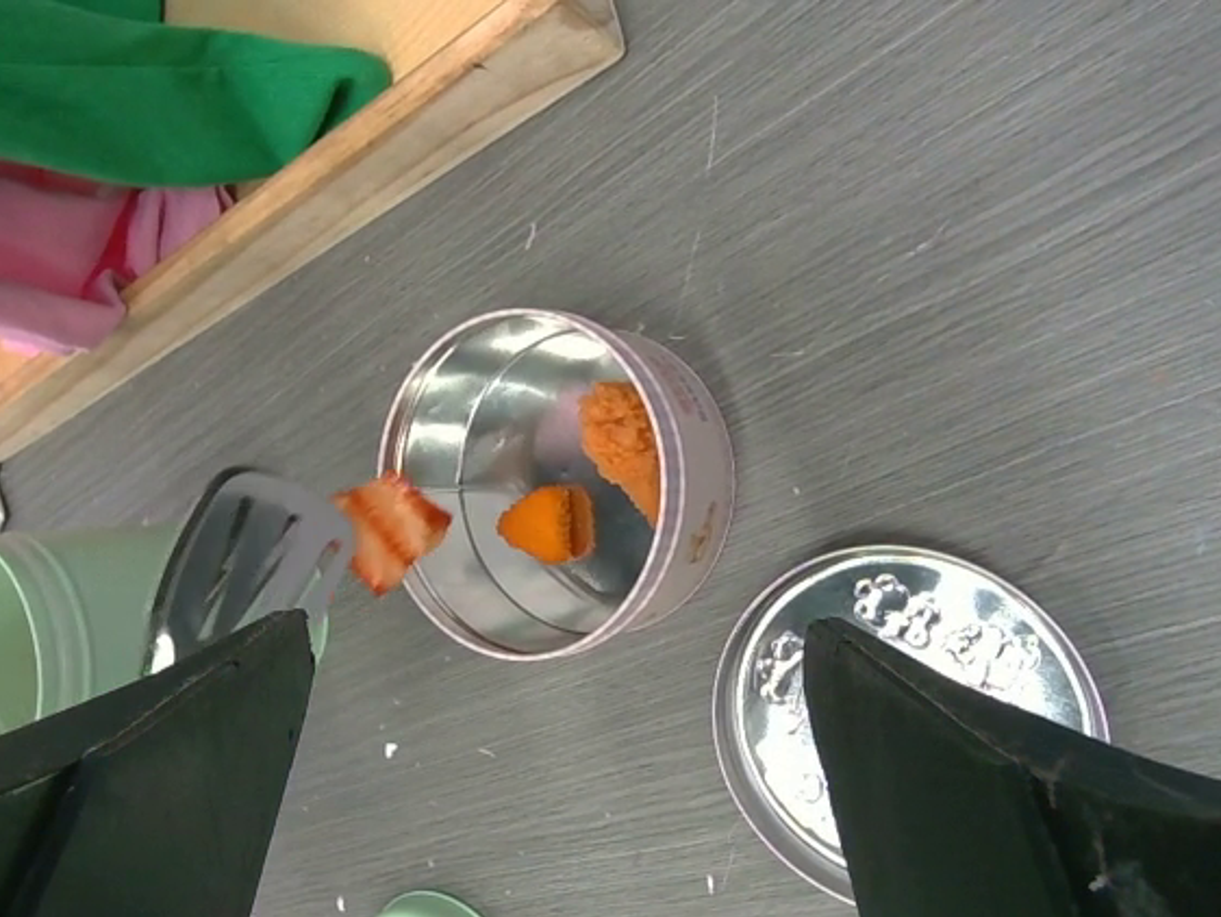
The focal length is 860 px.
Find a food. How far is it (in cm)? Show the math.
Location: (550, 526)
Edge pixels: (498, 524), (594, 524)
Size in pixels = 594 − 498 = 96 px
True size ≈ 4.2 cm
Depth = focal length × true size / size in pixels = 860 × 4.2 / 96 = 37.6 cm
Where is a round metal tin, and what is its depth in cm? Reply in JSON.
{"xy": [928, 603], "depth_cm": 31.0}
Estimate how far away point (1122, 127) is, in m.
0.271
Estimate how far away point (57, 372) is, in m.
0.522
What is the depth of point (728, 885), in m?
0.361
